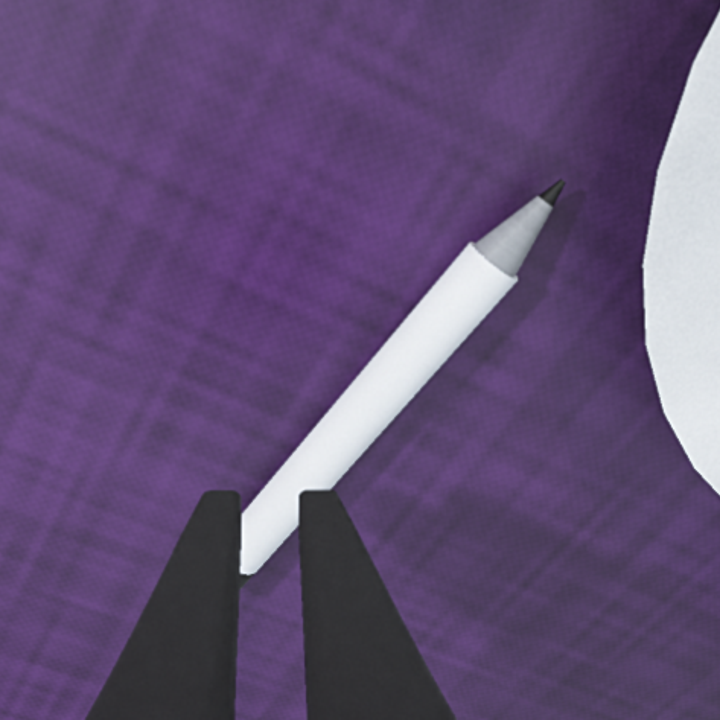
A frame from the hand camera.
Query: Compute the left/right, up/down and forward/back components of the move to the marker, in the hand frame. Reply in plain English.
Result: Along the gripper's own axes, the marker is offset from the fingertips by 2.6 cm to the right, 1.5 cm up and 2.5 cm forward.
